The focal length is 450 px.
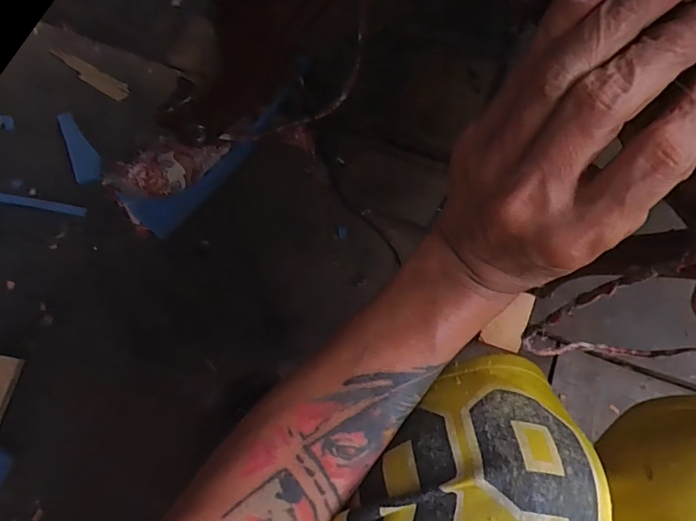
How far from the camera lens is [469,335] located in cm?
24.6

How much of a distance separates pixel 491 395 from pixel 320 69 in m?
0.907

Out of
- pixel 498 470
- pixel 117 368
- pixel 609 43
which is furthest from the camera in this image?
pixel 117 368

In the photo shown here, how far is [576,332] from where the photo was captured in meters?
0.715

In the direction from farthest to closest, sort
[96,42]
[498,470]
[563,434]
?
[96,42]
[563,434]
[498,470]

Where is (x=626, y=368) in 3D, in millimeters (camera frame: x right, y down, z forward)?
(427, 166, 696)

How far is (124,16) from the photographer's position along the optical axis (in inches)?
36.16

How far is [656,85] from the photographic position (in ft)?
0.500

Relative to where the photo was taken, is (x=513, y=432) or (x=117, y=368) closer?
(x=513, y=432)

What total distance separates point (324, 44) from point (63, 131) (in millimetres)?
543

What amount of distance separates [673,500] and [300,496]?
19.7 cm

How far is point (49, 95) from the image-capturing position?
0.799 metres

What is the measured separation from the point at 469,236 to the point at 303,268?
1.659ft

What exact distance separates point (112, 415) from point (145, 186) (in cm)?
32.8

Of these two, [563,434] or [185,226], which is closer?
[563,434]

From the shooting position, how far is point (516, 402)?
9.08 inches

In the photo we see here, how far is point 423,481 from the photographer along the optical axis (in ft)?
0.711

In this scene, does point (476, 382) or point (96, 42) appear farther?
point (96, 42)

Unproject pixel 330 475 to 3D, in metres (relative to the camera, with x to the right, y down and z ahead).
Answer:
(-0.009, 0.107, 0.226)

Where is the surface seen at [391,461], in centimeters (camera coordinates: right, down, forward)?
(2.3, 10.3, 23.2)

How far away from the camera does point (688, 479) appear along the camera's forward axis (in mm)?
240

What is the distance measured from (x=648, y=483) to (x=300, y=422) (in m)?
0.196

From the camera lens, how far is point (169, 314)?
70.2 cm
